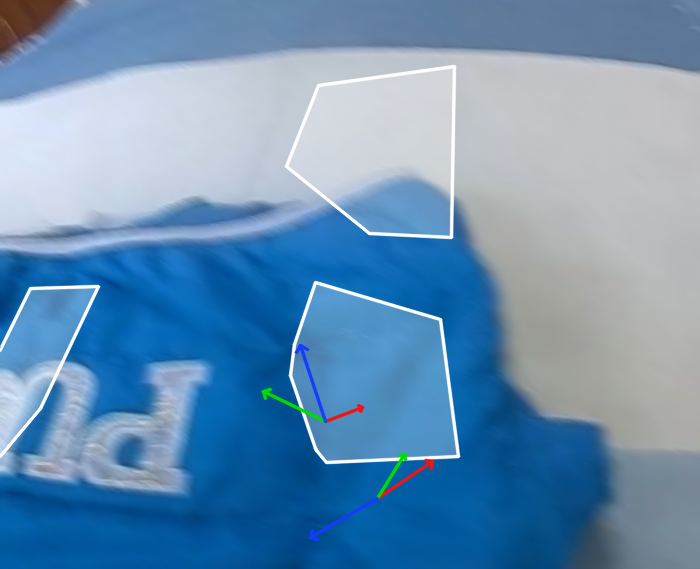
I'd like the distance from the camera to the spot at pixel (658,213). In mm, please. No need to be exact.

315 millimeters.

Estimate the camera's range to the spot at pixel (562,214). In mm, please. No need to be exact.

313 millimeters.

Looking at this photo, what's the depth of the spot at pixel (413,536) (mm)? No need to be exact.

173 millimeters.

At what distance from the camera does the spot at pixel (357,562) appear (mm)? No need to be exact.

172 millimeters.

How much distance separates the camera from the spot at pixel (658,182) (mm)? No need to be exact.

334 millimeters.

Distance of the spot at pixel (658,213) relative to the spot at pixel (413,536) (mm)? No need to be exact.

239 millimeters.

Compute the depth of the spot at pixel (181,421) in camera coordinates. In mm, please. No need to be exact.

194 millimeters.

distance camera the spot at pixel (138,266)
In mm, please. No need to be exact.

260 millimeters.

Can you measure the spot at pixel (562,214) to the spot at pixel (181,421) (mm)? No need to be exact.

222 millimeters.

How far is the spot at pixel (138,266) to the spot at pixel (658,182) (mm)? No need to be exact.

287 millimeters.

